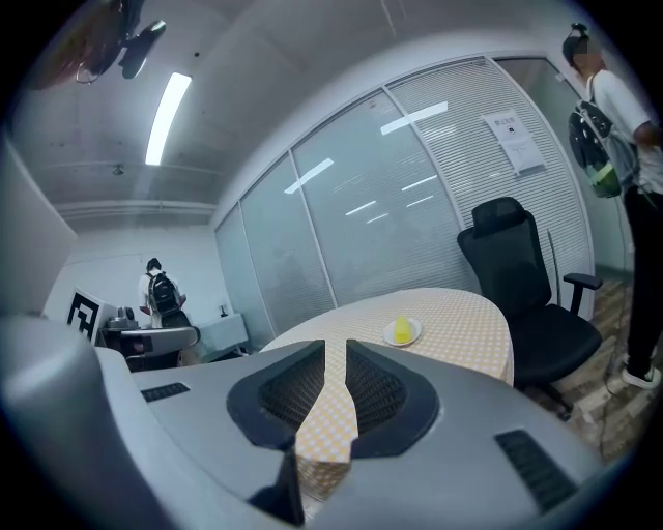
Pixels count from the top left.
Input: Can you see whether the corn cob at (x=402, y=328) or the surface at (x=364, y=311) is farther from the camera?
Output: the surface at (x=364, y=311)
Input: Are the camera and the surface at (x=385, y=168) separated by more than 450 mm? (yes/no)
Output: yes
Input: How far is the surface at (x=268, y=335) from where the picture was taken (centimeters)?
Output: 196.8 cm
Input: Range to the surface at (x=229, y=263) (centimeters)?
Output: 228.1 cm
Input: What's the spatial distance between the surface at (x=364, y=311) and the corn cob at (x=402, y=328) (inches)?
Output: 16.3 in
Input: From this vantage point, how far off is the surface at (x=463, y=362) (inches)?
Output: 9.3 in
